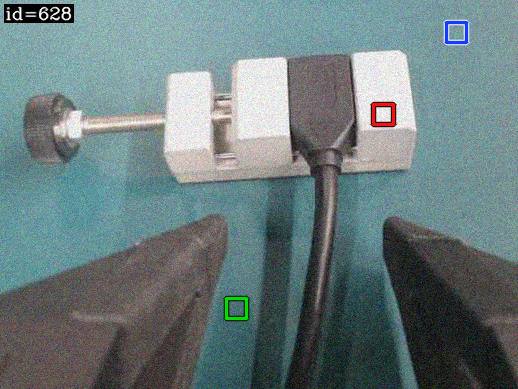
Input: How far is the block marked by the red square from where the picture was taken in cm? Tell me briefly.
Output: 16.7 cm from the camera.
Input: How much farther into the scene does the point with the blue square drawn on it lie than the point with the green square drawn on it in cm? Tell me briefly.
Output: Looks like 3.4 cm.
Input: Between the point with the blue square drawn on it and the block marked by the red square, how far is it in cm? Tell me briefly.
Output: Approximately 5.5 cm.
